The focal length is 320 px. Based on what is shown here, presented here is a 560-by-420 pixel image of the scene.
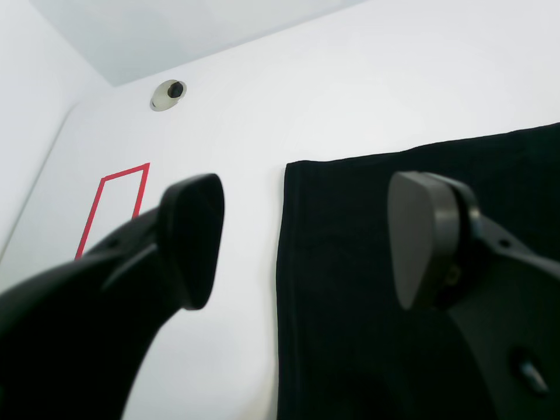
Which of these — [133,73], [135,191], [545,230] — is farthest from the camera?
[133,73]

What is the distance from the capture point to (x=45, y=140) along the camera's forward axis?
2.044ft

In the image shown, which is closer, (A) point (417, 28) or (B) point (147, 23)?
(A) point (417, 28)

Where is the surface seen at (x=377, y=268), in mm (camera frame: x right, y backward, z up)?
(85, -269, -51)

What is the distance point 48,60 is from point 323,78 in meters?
0.541

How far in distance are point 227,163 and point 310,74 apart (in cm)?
16.5

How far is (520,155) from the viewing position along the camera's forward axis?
0.257m

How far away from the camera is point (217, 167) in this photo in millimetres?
416

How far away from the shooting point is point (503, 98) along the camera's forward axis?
288 mm

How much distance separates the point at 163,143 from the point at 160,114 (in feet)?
0.243

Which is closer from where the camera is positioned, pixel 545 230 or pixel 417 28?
pixel 545 230

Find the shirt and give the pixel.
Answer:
(548,192)

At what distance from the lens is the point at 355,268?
0.908 feet

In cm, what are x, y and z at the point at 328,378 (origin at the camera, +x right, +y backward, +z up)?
(3.9, -24.4, -13.2)

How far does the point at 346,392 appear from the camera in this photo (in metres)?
0.234

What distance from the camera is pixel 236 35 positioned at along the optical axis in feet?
1.892

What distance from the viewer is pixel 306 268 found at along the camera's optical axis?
0.296m

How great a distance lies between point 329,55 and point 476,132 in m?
0.234
